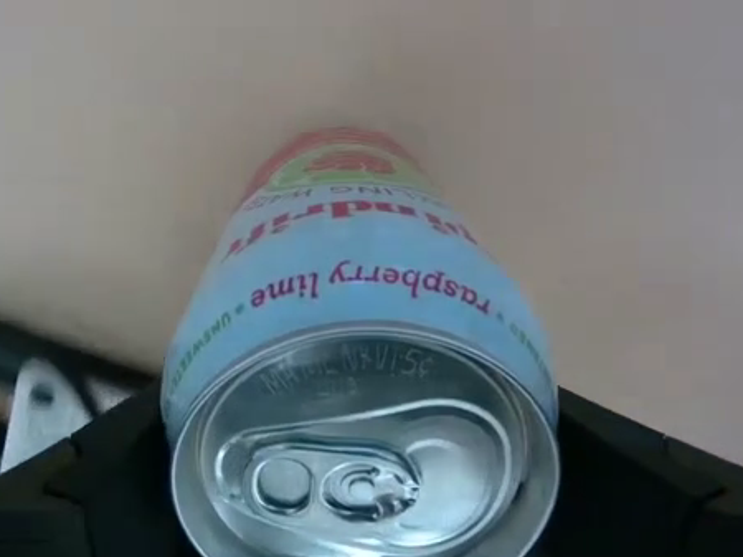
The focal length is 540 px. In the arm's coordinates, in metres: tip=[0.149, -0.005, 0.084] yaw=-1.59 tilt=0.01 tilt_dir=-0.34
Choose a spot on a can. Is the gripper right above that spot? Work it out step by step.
Can: pixel (359, 397)
Spot straight below the gripper: (350, 396)
Gap right in the picture: about -0.002 m
Gap up in the picture: about 0.018 m
Picture right, in the arm's axes = (cos(yaw), sin(yaw)) = (cos(-1.59), sin(-1.59)) = (-0.019, -1.000)
Picture up, in the arm's axes = (-sin(yaw), cos(yaw)) = (1.000, -0.019)
Move = gap right * picture right + gap up * picture up = -0.002 * (-0.019, -1.000) + 0.018 * (1.000, -0.019) = (0.018, 0.002) m
Goal = tip + move = (0.149, -0.005) + (0.018, 0.002) = (0.167, -0.003) m
Distance to move = sqrt(0.018^2 + 0.002^2) = 0.018 m
Lined up (within 0.02 m)? 0.018 < 0.02, so yes
